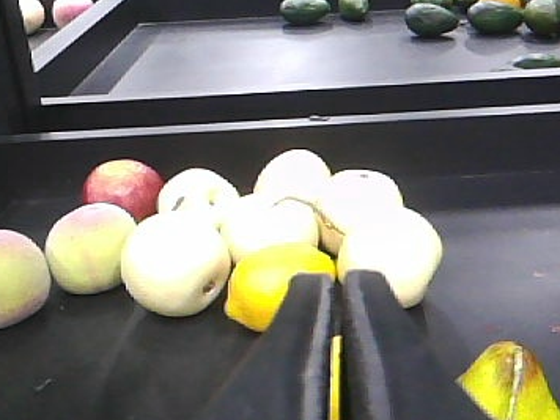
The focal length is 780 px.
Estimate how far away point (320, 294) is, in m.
0.11
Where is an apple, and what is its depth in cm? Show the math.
Location: (175, 258)
Opposite edges: (134, 232), (216, 296)
Apparent size = √((216 − 134)² + (296 − 232)²) = 104 px
True size ≈ 8.3 cm
Distance from the camera = focal length × true size ÷ apparent size = 780 × 8.3 ÷ 104 = 62.3 cm
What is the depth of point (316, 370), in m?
0.09
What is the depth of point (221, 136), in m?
0.83
